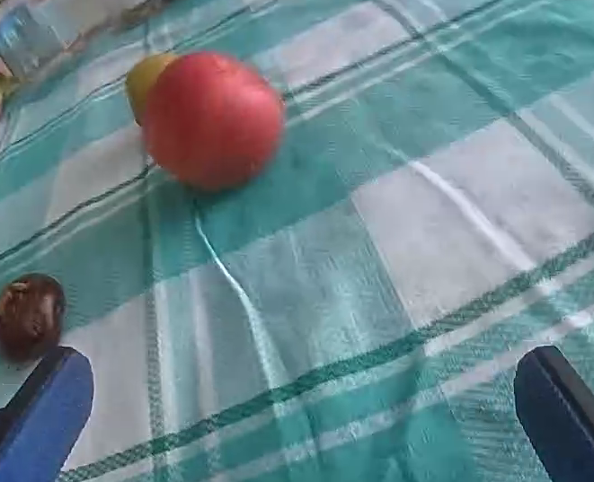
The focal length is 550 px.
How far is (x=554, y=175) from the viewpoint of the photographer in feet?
0.63

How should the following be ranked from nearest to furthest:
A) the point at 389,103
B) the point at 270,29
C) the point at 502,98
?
1. the point at 502,98
2. the point at 389,103
3. the point at 270,29

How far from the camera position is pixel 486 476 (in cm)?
13.4

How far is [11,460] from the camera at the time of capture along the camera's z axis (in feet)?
0.26

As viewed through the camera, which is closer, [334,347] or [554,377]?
[554,377]

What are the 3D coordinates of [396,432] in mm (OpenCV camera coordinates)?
(29, 57, 154)

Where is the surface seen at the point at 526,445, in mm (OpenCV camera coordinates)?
(62, 57, 135)

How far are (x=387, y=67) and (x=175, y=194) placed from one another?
0.13 m

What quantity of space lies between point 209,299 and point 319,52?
0.18m

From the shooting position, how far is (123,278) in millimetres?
256

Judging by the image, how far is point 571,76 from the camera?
0.22 metres

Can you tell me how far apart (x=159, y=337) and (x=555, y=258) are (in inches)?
6.05

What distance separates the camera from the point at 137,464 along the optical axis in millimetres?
182

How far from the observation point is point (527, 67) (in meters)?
0.24

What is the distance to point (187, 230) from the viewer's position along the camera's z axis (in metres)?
0.26

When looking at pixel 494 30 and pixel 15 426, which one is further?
pixel 494 30

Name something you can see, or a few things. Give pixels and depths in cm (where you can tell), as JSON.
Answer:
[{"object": "apple", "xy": [213, 120], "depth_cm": 23.1}, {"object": "yellow-green fruit", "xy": [148, 80]}]

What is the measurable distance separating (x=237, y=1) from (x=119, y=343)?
0.34m
